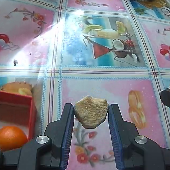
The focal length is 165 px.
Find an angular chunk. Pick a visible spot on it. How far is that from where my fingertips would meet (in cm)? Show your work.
Where the fingertips would meet: at (89, 113), depth ≈ 13.1 cm
Angular chunk: at (91, 115), depth ≈ 11.3 cm
Ahead = object depth − fingertip depth = 11.3 − 13.1 = -1.8 cm
Right of the fingertips ≈ 0.1 cm
Down from the fingertips ≈ -0.3 cm
Distance = √(ahead² + right² + down²) = √((-1.8)² + 0.1² + (-0.3)²) = 1.8 cm
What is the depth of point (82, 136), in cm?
17.4
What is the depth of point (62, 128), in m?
0.088
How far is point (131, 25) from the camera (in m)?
0.304
